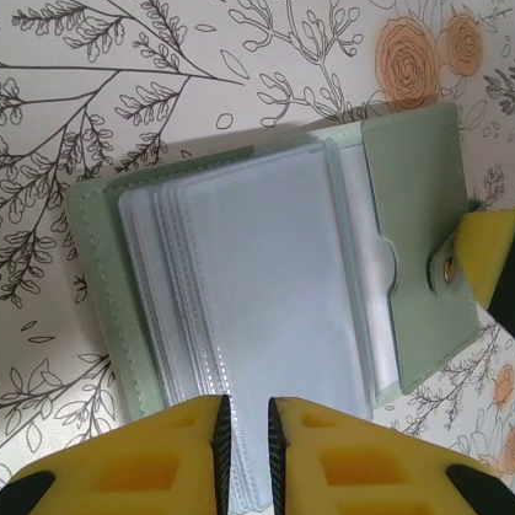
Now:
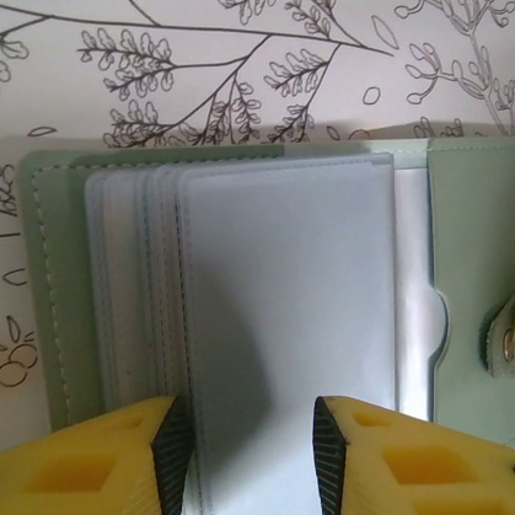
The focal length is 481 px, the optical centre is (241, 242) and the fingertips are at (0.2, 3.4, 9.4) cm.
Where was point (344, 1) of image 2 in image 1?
[192, 38]
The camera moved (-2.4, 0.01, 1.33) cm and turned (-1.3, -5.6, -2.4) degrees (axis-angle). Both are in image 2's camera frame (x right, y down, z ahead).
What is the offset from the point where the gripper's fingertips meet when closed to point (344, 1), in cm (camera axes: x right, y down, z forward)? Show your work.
In image 1: (192, 38)
Lens distortion: small
With the camera's turn undone = (192, 38) rotated by (1.3, 5.6, 2.4) degrees = (248, 25)
Parallax in x = 248 − 344 = -96 px
Pixels from centre = 248 − 241 = 7 px
Depth = (focal length × move right − pixels from centre × move ahead) / parallax = (481 × (-2.4) − 7 × 1.33) / (-96) = (-1154.4 − 9.31) / (-96) = -1163.71 / (-96) = 12.1 cm
Right of the camera = (x − centre x) × depth / focal length = (344 − 241) × 12.1 / 481 = 2.6 cm
Down from the camera = (y − centre y) × depth / focal length = (1 − 242) × 12.1 / 481 = -6.1 cm
From the fingertips = (right, down, depth) − fingertips = (2.6, -6.1, 12.1) − (0.2, 3.4, 9.4) = (2.4, -9.5, 2.7) cm
Between the fingers? no
